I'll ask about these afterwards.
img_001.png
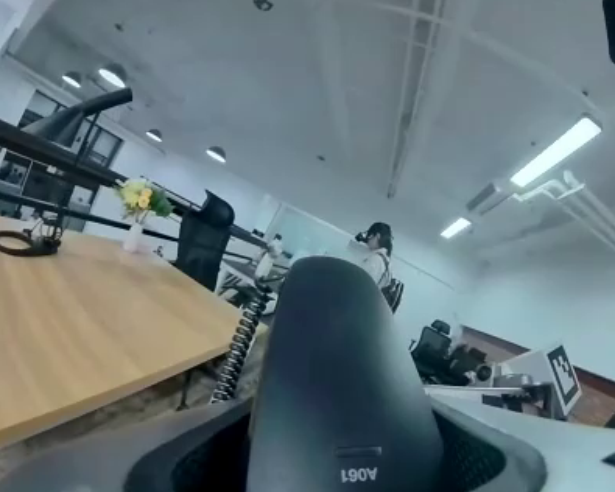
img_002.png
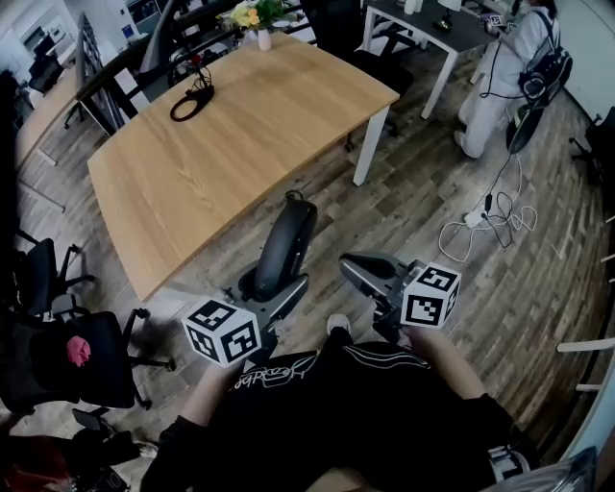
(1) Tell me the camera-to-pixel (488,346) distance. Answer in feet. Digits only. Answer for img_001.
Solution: 10.9
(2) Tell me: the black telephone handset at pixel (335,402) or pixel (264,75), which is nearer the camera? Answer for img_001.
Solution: black telephone handset at pixel (335,402)
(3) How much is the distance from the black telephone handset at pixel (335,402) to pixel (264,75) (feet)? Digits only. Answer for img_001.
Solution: 14.4
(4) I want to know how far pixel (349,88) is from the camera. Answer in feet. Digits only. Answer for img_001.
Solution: 9.8
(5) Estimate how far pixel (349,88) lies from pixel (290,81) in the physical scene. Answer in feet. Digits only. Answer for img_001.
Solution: 3.1
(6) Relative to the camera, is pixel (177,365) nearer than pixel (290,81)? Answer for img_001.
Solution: Yes.
